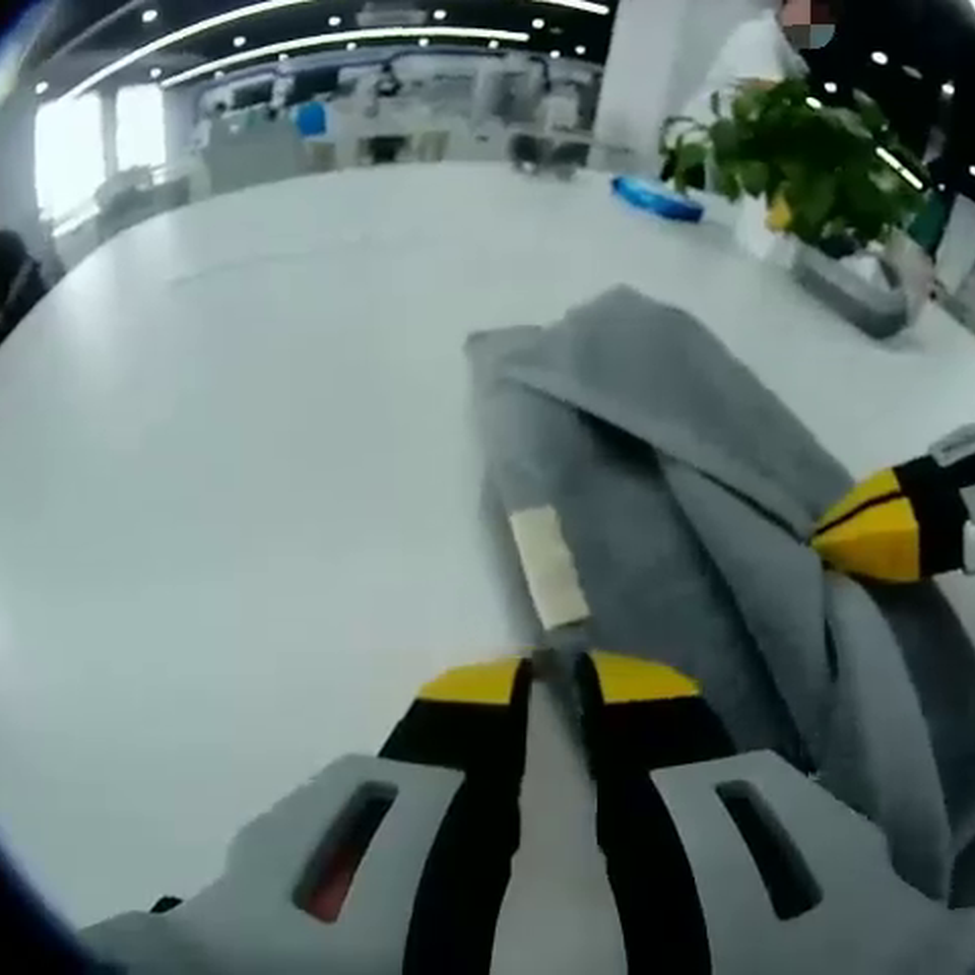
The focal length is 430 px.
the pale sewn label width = 1.6 cm.
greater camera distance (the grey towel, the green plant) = The green plant.
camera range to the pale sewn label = 14.8 cm.
